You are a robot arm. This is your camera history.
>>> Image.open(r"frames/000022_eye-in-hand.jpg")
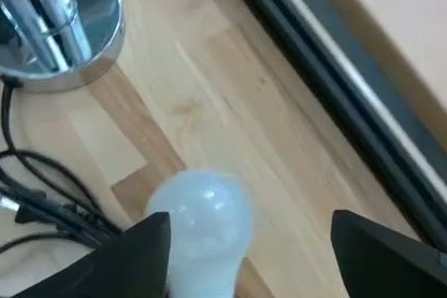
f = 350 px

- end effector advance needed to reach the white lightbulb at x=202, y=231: 4.2 centimetres
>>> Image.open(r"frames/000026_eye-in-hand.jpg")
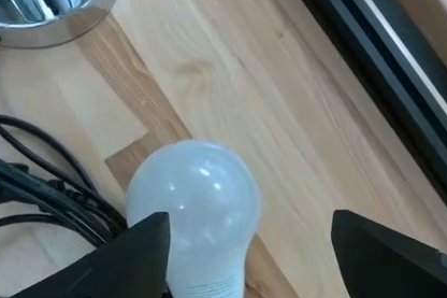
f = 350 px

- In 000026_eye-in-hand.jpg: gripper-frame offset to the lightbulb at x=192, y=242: 2.3 centimetres left / 1.9 centimetres down / 1.9 centimetres forward
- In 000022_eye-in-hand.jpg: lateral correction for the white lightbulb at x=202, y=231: 2.2 centimetres left
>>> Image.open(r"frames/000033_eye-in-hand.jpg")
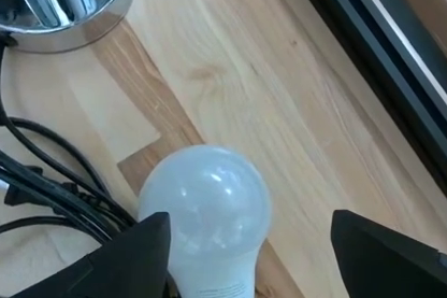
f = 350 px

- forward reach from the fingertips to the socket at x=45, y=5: 9.6 centimetres
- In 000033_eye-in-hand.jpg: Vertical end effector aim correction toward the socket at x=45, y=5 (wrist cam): up
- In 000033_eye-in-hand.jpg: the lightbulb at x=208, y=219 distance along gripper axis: 2.3 centimetres
